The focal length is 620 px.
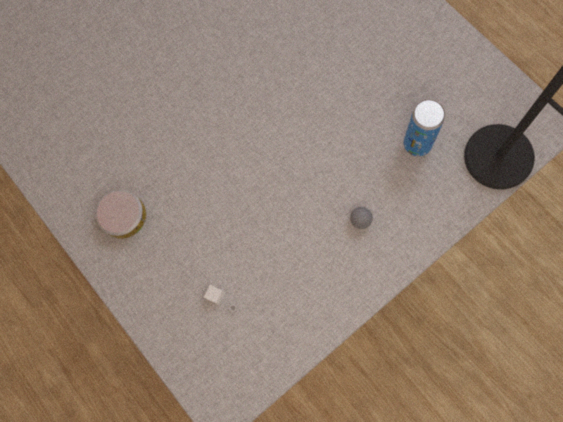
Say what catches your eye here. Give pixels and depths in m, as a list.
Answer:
- can (424, 127): 0.997 m
- block (214, 295): 1.062 m
- ball (361, 217): 1.061 m

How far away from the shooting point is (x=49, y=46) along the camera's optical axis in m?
1.239

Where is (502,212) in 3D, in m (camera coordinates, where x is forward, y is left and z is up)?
(1.757, -0.627, -0.005)

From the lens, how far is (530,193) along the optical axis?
176.5cm

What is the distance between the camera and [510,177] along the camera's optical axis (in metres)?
1.086

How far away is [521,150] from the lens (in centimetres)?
109.7

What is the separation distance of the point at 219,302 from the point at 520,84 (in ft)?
2.231

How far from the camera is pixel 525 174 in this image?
1085 millimetres

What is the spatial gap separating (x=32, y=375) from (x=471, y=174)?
1.328 meters

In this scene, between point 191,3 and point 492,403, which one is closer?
point 191,3

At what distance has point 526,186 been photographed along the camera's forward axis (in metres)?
1.771

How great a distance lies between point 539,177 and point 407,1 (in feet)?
2.679

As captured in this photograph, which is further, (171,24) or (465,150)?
(171,24)

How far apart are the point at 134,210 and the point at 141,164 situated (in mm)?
105

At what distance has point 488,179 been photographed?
1088 mm

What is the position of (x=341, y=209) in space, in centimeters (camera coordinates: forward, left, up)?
(110.8, -10.8, 0.2)

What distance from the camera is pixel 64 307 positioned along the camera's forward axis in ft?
5.846

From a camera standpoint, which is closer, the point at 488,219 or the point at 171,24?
the point at 171,24
